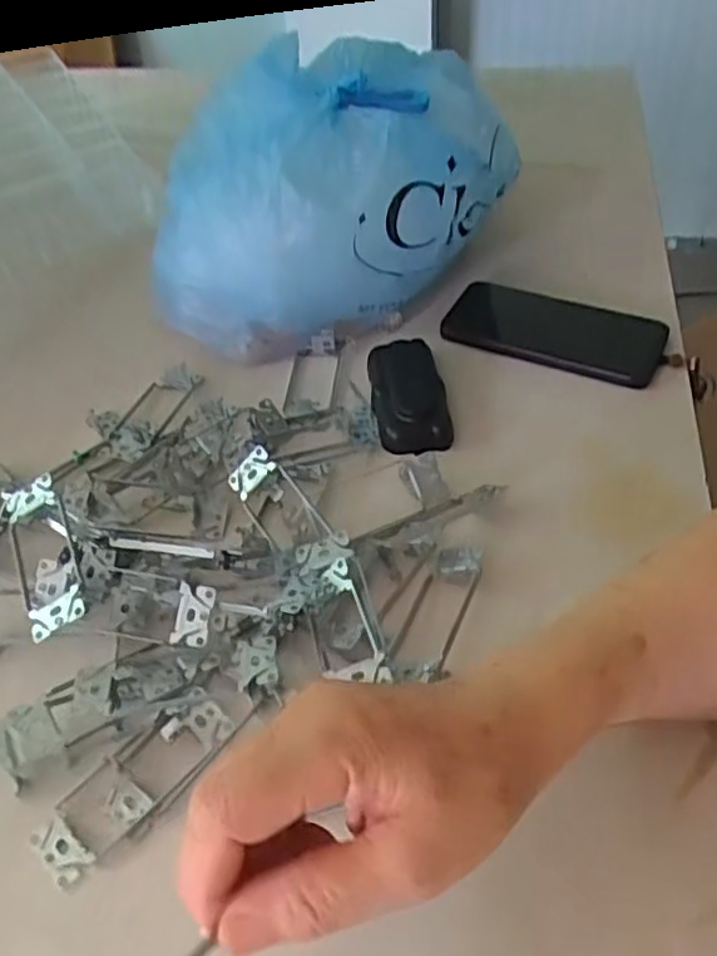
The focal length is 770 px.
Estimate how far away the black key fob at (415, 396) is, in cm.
56.1
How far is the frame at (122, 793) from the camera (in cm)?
37.8
